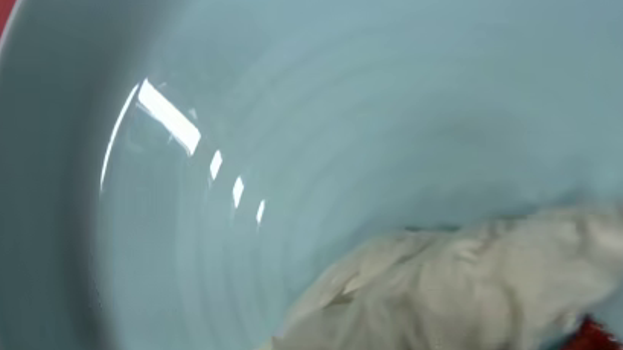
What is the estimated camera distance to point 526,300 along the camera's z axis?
0.280 ft

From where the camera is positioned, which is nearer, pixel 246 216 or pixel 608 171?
pixel 608 171

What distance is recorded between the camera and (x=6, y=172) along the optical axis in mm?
112

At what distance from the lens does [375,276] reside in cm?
9.5

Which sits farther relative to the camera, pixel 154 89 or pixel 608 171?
pixel 154 89

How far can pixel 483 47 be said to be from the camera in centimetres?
9.2

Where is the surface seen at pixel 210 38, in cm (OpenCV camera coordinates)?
(-2.0, -2.8, 10.7)

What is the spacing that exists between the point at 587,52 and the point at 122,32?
0.300 feet

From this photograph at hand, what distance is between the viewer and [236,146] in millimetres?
111

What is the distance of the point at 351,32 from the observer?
100 mm

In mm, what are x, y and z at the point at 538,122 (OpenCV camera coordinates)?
(44, -10, 91)

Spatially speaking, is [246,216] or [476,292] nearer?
[476,292]

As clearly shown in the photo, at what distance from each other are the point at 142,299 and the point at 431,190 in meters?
0.073

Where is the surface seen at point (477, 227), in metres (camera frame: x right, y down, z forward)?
(0.033, 0.010, 0.095)

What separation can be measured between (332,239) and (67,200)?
0.060 m

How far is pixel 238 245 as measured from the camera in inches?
4.48

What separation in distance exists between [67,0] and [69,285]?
6.3cm

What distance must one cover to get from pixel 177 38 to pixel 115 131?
0.025 meters

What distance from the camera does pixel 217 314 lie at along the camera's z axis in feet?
0.385

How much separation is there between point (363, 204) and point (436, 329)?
0.101 feet

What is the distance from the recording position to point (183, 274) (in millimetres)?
119
